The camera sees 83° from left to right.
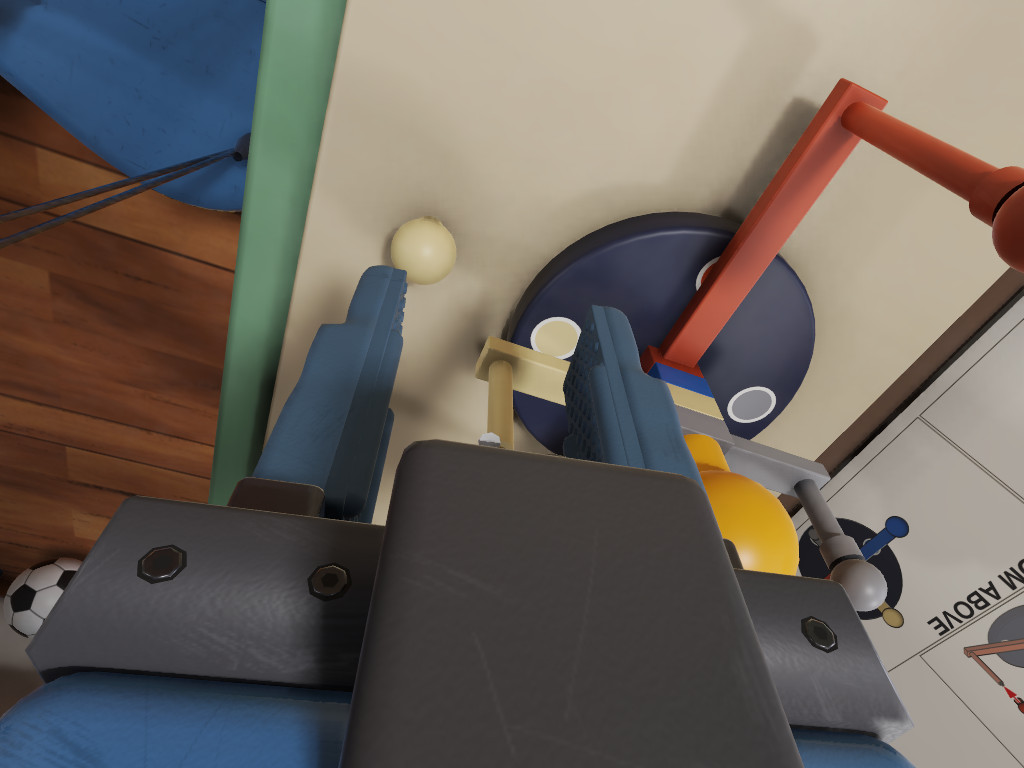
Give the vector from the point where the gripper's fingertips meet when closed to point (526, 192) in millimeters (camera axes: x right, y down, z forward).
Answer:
(12, -64, 82)

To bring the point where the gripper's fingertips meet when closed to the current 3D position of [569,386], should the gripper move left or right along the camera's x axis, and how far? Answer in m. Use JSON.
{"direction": "right", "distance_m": 0.021}

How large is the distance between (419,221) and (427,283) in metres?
0.024

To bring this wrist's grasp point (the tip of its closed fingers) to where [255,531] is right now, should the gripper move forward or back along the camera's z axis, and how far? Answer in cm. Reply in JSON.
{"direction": "back", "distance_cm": 8.9}

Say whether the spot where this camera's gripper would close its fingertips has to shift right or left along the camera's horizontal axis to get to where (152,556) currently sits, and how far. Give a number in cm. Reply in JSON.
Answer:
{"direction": "left", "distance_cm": 3.3}

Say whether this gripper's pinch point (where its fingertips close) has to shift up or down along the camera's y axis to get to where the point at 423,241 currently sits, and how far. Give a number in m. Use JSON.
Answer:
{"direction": "up", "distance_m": 0.039}

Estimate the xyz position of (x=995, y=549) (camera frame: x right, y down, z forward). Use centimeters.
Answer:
(24.2, 8.3, 29.2)

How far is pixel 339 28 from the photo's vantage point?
211 mm

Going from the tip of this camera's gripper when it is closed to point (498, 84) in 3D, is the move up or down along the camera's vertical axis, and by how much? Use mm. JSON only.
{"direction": "up", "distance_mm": 96}

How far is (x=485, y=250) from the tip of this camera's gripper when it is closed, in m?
0.107

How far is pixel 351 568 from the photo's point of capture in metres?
0.068

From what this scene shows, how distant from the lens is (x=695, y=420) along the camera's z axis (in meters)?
0.229

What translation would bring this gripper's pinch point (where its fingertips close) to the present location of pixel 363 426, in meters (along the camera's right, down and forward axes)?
(-0.020, 0.022, -0.057)

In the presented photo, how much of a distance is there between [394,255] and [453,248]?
23 millimetres

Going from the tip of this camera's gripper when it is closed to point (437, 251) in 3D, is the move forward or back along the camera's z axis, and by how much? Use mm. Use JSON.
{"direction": "forward", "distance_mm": 64}

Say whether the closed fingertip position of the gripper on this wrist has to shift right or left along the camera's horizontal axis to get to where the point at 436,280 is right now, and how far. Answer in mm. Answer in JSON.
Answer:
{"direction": "left", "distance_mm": 24}

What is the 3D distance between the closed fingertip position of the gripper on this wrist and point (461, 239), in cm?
10.7

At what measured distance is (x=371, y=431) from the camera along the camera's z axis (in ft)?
0.329

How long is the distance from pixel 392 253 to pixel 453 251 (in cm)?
2.4

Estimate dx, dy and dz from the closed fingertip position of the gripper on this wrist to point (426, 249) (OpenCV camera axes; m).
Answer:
(-0.027, -0.037, 0.063)
